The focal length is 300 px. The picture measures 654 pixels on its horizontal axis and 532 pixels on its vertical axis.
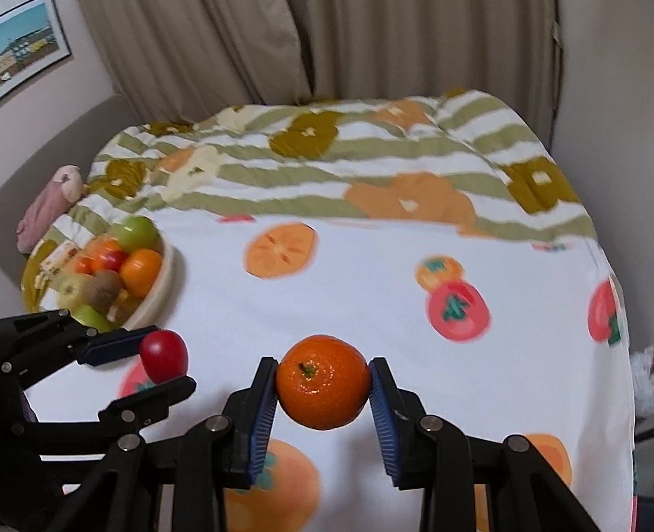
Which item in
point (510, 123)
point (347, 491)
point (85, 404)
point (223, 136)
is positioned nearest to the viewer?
point (347, 491)

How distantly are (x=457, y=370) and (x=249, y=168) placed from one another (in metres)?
0.797

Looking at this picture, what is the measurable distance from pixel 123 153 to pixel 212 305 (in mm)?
1240

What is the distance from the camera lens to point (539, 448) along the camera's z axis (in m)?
0.148

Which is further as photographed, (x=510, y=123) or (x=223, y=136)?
(x=223, y=136)

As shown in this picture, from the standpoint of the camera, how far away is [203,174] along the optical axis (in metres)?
0.866

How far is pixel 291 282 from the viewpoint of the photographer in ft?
0.968

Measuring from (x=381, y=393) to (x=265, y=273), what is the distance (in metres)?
0.235

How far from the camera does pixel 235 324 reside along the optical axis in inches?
10.68

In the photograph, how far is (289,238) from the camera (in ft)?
1.110

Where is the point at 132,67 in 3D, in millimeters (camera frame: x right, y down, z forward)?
(-1017, -1099, 1075)

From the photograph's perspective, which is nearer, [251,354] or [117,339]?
[117,339]

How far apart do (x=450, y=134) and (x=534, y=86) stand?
22.89 inches

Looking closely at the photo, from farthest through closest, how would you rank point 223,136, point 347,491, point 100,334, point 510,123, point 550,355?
point 223,136, point 510,123, point 550,355, point 347,491, point 100,334

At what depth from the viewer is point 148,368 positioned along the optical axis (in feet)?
0.468

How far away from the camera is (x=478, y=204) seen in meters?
0.566

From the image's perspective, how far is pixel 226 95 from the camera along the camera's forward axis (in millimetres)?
1193

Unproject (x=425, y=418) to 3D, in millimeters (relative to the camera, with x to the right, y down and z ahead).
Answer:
(29, 44, 75)

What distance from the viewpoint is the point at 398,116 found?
2.928 ft

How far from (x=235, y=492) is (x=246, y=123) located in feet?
4.072

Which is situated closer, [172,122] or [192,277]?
[192,277]

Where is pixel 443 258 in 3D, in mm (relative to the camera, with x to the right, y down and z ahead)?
(117, -9, 284)

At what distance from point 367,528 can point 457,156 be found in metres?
0.738
